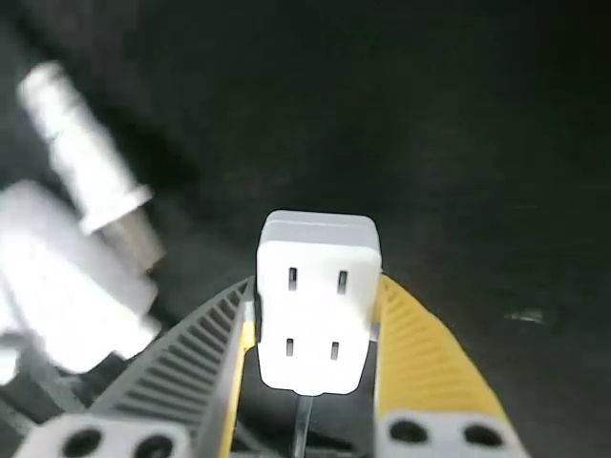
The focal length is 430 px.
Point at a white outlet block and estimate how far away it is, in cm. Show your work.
Position in the image: (320, 252)
Edge pixels: (258, 300), (372, 308)
Apparent size = sqrt((372 - 258)^2 + (308 - 300)^2) = 114 px
True size: about 3.0 cm
Distance = focal length * true size / apparent size = 430 * 3.0 / 114 = 11.3 cm
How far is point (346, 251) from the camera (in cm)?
10.5
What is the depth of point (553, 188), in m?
0.129
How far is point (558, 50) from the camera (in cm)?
11.2
